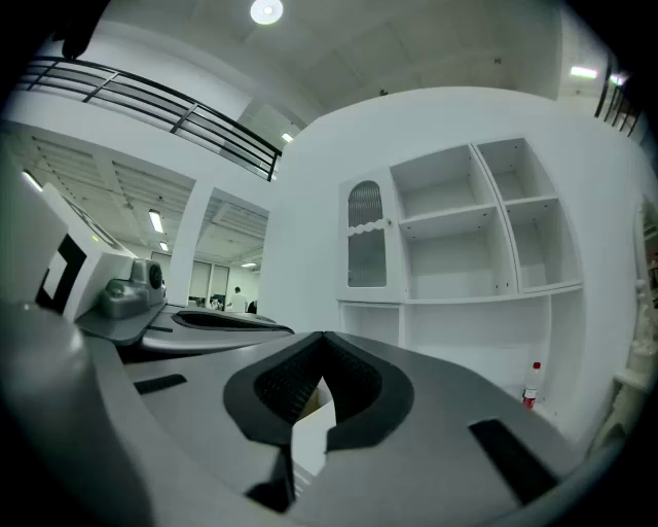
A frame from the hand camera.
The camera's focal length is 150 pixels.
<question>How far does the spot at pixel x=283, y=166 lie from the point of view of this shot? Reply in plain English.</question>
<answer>The spot at pixel x=283, y=166 has a depth from the camera of 210.4 centimeters.</answer>
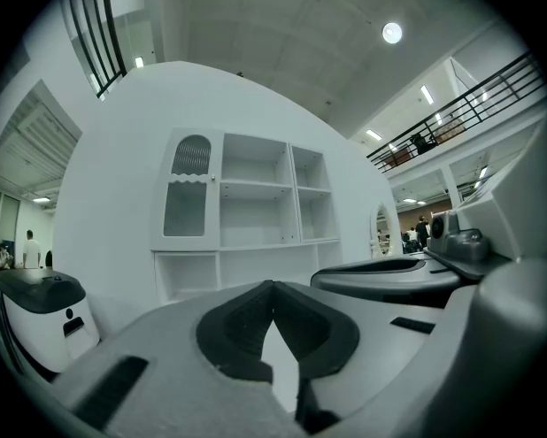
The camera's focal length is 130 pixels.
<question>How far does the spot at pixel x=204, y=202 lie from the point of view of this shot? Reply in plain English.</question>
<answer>The spot at pixel x=204, y=202 has a depth from the camera of 55.5 centimeters.</answer>
